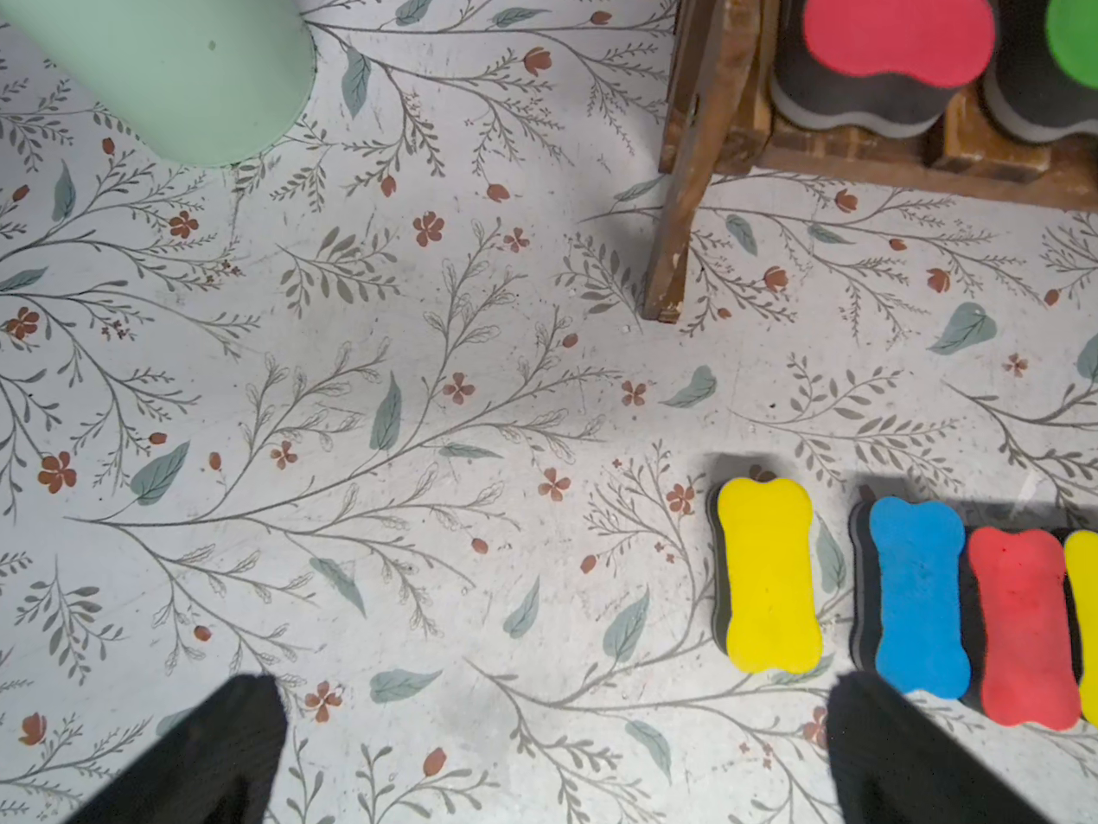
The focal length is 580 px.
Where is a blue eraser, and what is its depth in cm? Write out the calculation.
Location: (917, 533)
Endpoints: (881, 599), (959, 596)
Size in pixels = sqrt((959 - 881)^2 + (599 - 596)^2) = 78 px
Actual size ≈ 3.1 cm
Depth = focal length * actual size / size in pixels = 580 * 3.1 / 78 = 23.1 cm
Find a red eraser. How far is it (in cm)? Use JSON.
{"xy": [900, 15], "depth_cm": 11.5}
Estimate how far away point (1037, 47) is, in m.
0.117
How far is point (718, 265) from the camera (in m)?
0.285
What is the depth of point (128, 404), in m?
0.282
